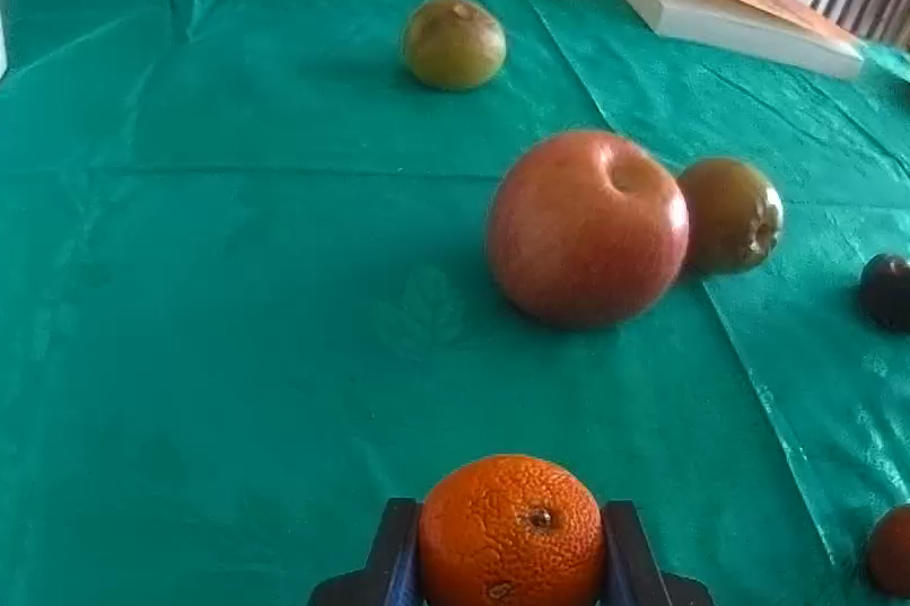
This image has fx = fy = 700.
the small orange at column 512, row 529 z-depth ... 0.102 m.
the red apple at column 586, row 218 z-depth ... 0.209 m.
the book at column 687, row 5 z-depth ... 0.462 m.
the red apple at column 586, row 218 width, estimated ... 0.064 m.
